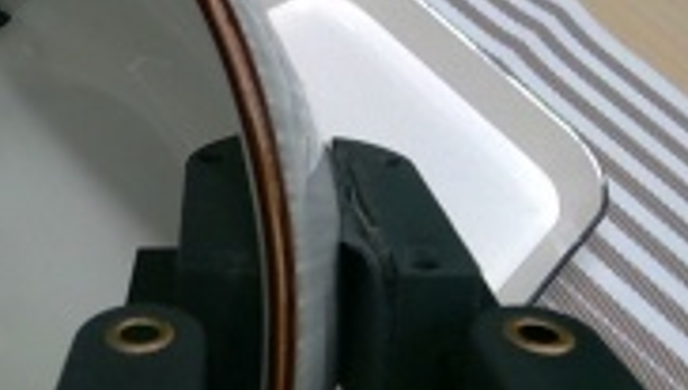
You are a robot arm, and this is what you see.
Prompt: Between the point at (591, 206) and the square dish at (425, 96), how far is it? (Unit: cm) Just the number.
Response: 7.3

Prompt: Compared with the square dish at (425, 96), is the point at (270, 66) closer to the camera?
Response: Yes.

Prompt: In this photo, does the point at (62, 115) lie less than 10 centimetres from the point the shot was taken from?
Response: No.

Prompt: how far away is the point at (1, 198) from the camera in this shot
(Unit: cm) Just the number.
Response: 14.0

